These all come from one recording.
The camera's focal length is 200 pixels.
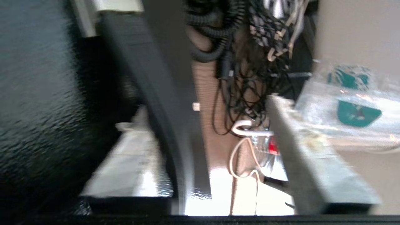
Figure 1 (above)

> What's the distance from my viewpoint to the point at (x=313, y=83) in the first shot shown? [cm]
47.7 cm
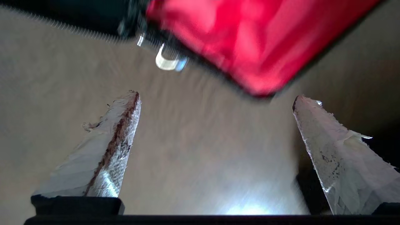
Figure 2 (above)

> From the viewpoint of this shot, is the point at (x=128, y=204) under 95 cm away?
Yes
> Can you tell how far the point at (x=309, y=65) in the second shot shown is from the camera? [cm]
25.0 cm
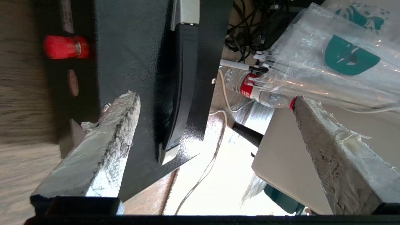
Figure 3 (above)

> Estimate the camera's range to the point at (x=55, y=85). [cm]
26.3 cm
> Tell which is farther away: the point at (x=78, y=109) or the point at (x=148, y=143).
The point at (x=148, y=143)
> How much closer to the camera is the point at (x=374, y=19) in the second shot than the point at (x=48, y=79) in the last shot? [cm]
5.5 cm
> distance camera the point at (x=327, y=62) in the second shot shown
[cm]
24.9 cm
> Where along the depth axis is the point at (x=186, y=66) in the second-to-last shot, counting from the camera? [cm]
26.1 cm
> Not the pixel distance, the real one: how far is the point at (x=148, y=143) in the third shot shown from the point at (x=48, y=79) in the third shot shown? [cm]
16.7 cm
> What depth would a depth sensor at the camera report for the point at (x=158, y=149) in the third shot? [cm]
28.4 cm
